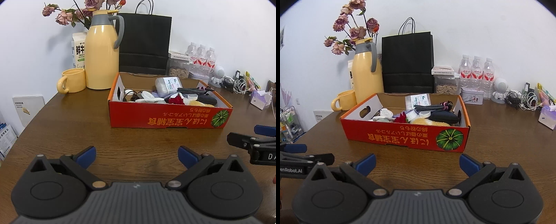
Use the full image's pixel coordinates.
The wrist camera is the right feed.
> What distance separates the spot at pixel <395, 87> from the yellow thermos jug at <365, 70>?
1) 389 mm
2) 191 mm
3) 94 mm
2
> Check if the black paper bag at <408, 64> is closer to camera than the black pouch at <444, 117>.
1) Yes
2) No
2
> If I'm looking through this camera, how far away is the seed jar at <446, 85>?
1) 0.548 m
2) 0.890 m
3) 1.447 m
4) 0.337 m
1
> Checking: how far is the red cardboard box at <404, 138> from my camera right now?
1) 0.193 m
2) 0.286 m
2
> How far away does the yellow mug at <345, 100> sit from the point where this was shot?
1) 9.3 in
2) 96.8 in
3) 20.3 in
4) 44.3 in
3
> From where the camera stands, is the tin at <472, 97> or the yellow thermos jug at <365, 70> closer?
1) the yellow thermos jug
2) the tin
1
